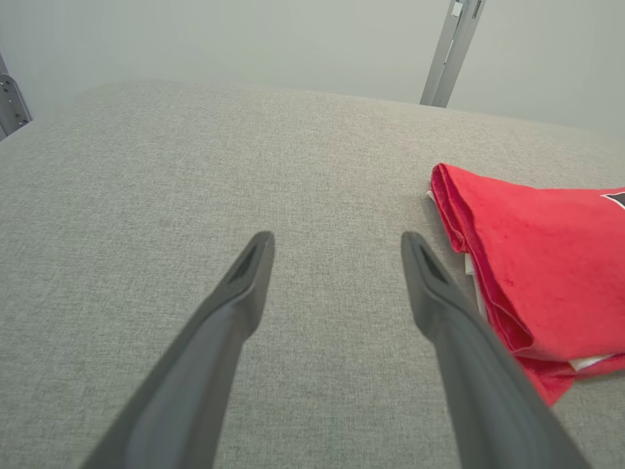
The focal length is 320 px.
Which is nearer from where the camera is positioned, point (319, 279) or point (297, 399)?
point (297, 399)

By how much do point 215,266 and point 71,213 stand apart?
115 millimetres

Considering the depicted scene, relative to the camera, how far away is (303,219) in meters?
0.238

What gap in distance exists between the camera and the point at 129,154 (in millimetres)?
279

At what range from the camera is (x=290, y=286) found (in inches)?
7.82

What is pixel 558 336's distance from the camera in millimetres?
167

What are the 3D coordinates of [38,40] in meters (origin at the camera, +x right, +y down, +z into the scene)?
(-0.590, -0.418, 0.657)

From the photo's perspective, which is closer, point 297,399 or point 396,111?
point 297,399

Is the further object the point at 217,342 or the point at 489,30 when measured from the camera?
the point at 489,30

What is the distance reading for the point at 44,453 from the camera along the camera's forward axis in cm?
14.2

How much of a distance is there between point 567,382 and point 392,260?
0.400 ft

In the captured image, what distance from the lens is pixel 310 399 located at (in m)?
0.164

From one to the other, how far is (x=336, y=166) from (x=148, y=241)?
16.6cm

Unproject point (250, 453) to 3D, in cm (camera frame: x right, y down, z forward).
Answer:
(-2.9, 10.3, 15.1)

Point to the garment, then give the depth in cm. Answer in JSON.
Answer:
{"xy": [562, 260], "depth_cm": 19.9}

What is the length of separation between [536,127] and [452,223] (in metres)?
0.355

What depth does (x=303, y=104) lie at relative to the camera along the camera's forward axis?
39.7cm

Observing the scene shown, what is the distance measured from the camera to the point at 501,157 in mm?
338
